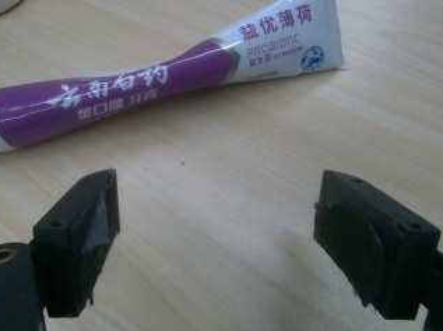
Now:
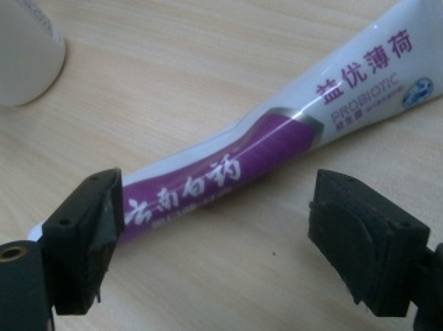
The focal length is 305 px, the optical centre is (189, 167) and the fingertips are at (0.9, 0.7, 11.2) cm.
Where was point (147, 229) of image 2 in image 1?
[71, 117]
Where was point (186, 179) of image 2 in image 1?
[117, 77]
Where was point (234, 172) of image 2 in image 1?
[161, 75]
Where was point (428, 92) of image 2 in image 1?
[320, 61]
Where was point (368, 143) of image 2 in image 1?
[272, 92]
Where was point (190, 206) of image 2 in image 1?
[117, 100]
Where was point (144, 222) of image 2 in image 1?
[71, 107]
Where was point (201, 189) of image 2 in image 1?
[131, 83]
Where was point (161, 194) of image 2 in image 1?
[92, 83]
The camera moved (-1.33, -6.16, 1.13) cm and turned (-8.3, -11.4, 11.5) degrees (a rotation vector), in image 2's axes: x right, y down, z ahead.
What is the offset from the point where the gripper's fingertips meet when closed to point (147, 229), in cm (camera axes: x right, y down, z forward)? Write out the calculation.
Match in image 1: (71, 117)
Lens distortion: small
Corrected for the turn = (71, 117) rotated by (8.3, 11.4, -11.5) degrees = (122, 93)
Disparity in y = 93 - 229 = -136 px
Pixels from centre = 93 - 167 = -74 px
Depth = (focal length * move down - pixels from centre * move ahead) / disparity = (305 * (-6.16) - (-74) * 1.13) / (-136) = (-1878.8 - (-83.62)) / (-136) = -1795.18 / (-136) = 13.2 cm
Right of the camera = (x - centre x) * depth / focal length = (147 - 189) * 13.2 / 305 = -1.8 cm
Down from the camera = (y - centre y) * depth / focal length = (229 - 167) * 13.2 / 305 = 2.7 cm
Offset = (right, down, depth) - fingertips = (-1.8, 2.7, 13.2) - (0.9, 0.7, 11.2) = (-2.7, 2.0, 2.0) cm
If I closed now, would that point be between the fingertips? no
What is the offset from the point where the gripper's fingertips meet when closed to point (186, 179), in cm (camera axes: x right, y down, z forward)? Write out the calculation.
Match in image 1: (117, 77)
Lens distortion: small
Corrected for the turn = (117, 77) rotated by (8.3, 11.4, -11.5) degrees = (156, 41)
Disparity in y = 41 - 179 = -138 px
Pixels from centre = 41 - 167 = -126 px
Depth = (focal length * move down - pixels from centre * move ahead) / disparity = (305 * (-6.16) - (-126) * 1.13) / (-138) = (-1878.8 - (-142.38)) / (-138) = -1736.42 / (-138) = 12.6 cm
Right of the camera = (x - centre x) * depth / focal length = (186 - 189) * 12.6 / 305 = -0.1 cm
Down from the camera = (y - centre y) * depth / focal length = (179 - 167) * 12.6 / 305 = 0.5 cm
Offset = (right, down, depth) - fingertips = (-0.1, 0.5, 12.6) - (0.9, 0.7, 11.2) = (-1.0, -0.2, 1.4) cm
If I closed now, would that point be between the fingertips? maybe
